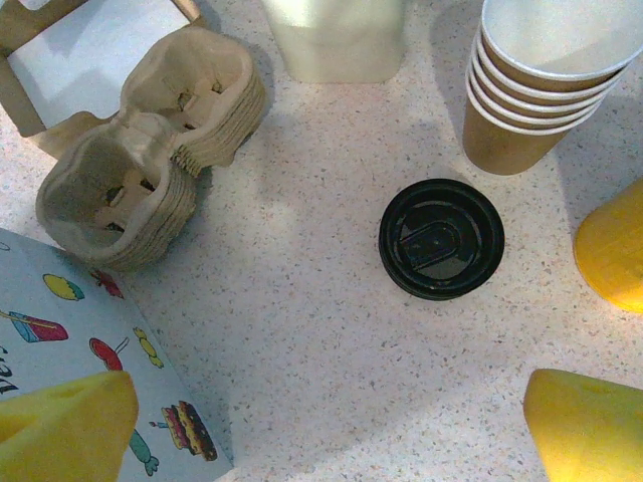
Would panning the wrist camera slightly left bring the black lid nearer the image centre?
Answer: no
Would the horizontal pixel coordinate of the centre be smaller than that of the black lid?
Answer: yes
